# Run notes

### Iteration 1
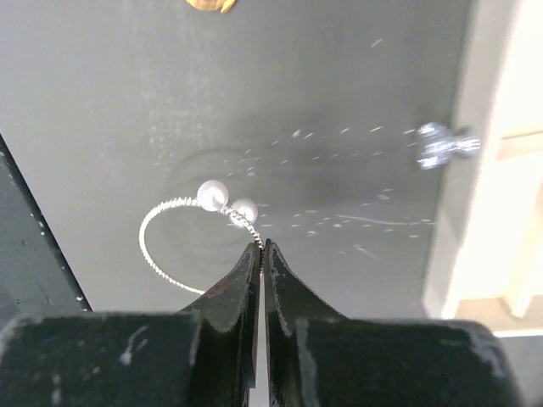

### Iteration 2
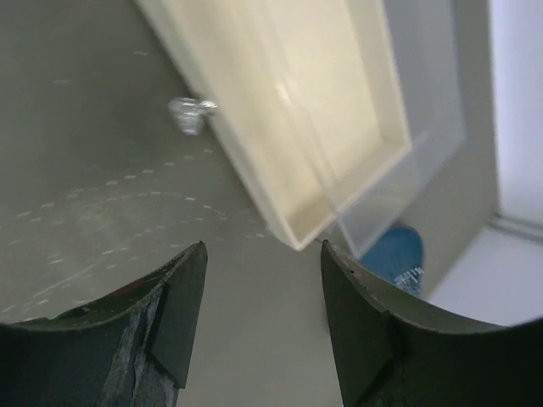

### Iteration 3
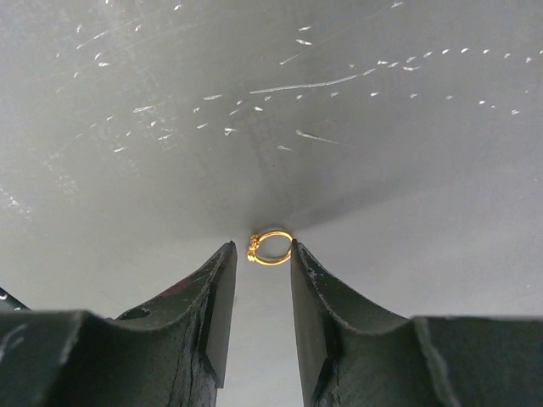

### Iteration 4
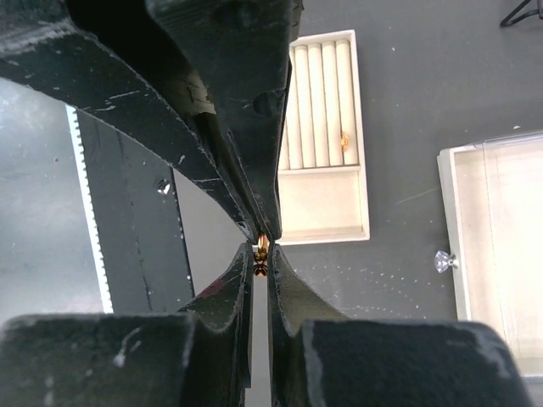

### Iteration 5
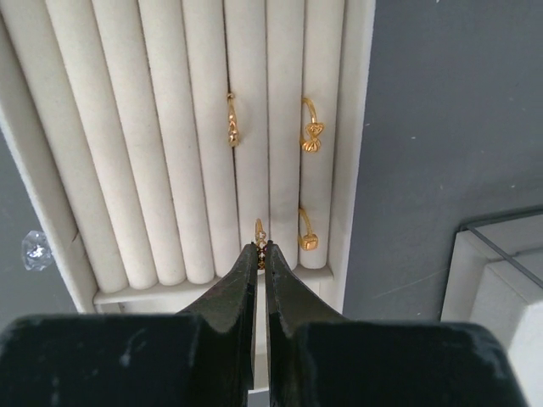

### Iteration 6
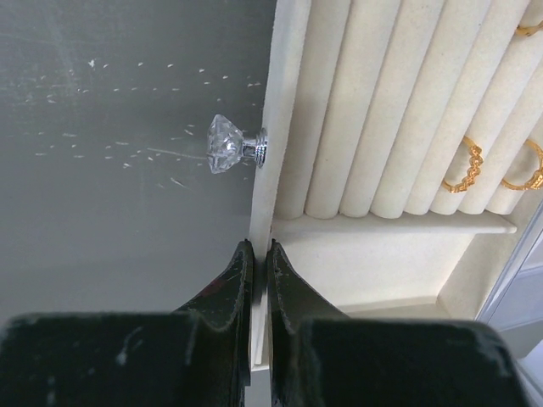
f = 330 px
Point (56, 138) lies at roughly 17.6cm from the camera.
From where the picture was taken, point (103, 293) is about 24.9cm away.
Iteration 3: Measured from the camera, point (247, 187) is 14.5cm away.
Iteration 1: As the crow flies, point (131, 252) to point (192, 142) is 7.7cm.
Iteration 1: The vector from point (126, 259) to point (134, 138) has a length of 7.4cm.
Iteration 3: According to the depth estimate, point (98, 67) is 11.2cm from the camera.
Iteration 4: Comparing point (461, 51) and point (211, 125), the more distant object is point (461, 51).
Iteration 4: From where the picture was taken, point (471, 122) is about 36.7cm away.
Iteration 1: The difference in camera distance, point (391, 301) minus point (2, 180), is 5.2cm.
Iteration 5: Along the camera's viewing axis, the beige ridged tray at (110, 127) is 13.4cm out.
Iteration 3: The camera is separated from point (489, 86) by 12.8cm.
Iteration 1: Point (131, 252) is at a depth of 18.6cm.
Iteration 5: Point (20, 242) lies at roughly 16.6cm from the camera.
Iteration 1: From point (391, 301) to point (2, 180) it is 22.5cm.
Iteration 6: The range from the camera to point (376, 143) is 17.7cm.
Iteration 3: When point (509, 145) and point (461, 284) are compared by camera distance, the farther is point (461, 284).
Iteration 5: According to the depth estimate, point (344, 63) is 13.4cm from the camera.
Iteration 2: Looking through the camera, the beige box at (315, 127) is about 24.8cm away.
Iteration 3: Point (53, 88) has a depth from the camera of 11.4cm.
